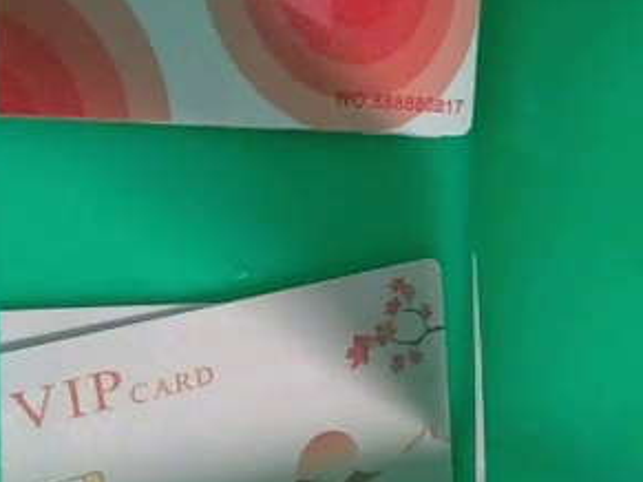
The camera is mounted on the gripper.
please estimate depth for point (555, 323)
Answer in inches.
It's roughly 6.1 inches from the lens.
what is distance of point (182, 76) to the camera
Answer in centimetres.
Estimated at 13.9 centimetres.
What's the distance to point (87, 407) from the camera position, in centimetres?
Its depth is about 14.3 centimetres.
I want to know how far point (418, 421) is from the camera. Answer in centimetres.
I'd say 17.4 centimetres.
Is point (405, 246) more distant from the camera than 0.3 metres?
no
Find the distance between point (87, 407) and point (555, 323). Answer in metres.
I'd say 0.081 metres.
